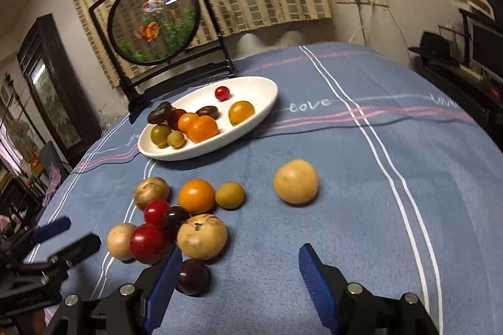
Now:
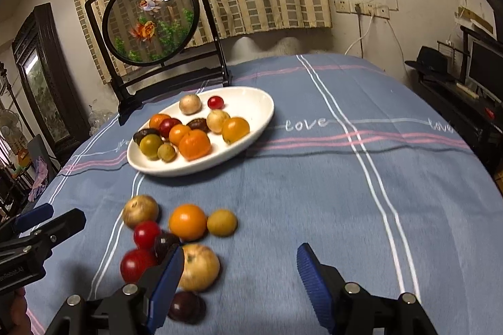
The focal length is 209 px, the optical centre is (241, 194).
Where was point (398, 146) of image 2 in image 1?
[401, 118]
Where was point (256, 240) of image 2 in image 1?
[264, 210]
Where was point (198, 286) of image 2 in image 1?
[205, 254]
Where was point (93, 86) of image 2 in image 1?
[102, 90]
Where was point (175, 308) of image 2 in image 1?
[182, 276]
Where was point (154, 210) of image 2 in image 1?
[164, 190]
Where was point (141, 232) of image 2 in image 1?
[151, 210]
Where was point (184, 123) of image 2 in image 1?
[192, 111]
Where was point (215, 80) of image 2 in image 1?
[221, 74]
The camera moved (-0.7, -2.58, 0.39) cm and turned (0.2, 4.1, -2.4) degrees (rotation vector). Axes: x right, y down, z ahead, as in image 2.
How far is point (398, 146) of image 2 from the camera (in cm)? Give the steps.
Same point in image 1: (401, 118)
Lens distortion: too large to triangulate
Depth by eye ~ 20.8 cm
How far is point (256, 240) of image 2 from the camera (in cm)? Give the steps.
Same point in image 1: (264, 210)
Lens distortion: small
Corrected for the turn = (264, 210) rotated by (-0.2, -4.1, 2.4) degrees = (248, 211)
Disparity in y = 211 - 240 = -29 px
Pixels from centre = 211 - 194 = 17 px
Depth = (focal length * move down - pixels from centre * move ahead) / disparity = (209 * (-2.58) - 17 * 0.39) / (-29) = (-539.22 - 6.63) / (-29) = -545.85 / (-29) = 18.8 cm
